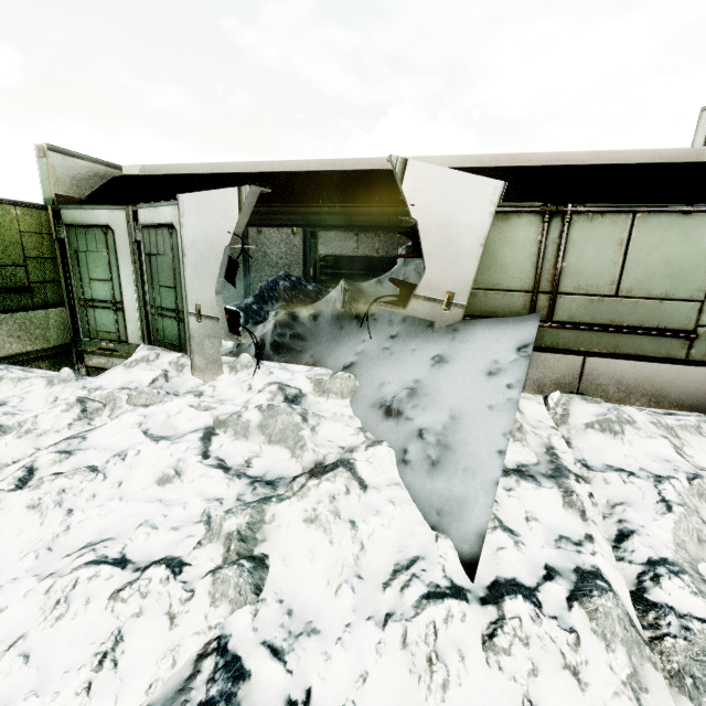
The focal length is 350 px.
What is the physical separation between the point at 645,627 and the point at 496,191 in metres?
4.36

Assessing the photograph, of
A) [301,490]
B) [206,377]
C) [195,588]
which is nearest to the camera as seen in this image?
[195,588]

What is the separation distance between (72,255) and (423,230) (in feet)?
21.2

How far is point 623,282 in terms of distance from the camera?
171 inches

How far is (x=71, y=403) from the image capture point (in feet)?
14.4

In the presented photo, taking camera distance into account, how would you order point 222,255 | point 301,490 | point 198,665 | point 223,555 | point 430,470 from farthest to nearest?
1. point 222,255
2. point 430,470
3. point 301,490
4. point 223,555
5. point 198,665

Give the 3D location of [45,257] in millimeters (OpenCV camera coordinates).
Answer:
(-5640, -1752, 6480)

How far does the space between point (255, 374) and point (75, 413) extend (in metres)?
2.20

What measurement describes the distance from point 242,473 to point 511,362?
10.4 ft

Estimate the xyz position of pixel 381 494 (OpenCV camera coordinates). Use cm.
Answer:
(25, 126, 315)

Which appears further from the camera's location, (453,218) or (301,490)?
(453,218)

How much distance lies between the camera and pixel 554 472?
134 inches

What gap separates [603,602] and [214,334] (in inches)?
186

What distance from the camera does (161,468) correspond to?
3393 mm

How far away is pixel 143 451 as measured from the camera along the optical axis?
11.8ft

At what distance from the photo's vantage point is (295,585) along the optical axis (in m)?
2.43

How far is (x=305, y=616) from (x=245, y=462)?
1.69 meters

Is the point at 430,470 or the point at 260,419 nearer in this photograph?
the point at 430,470

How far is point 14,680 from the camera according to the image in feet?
6.29

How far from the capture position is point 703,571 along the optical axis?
2.59 meters

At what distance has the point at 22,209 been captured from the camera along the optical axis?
6059 mm

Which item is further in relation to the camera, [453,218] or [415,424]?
[453,218]

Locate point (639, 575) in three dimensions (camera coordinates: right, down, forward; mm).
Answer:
(2035, 1580, 2510)
